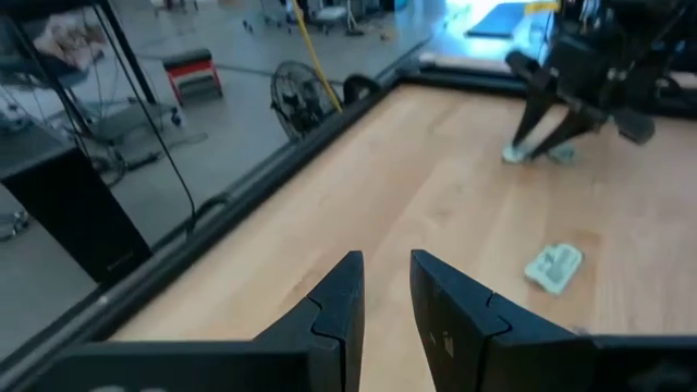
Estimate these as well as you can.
What is the range offset of point (109, 29) behind point (355, 179)?
1.95 meters
How much more distant than point (33, 102) is point (171, 39)?
2.14 meters
Estimate how far from the lens point (260, 282) is.
0.34 meters
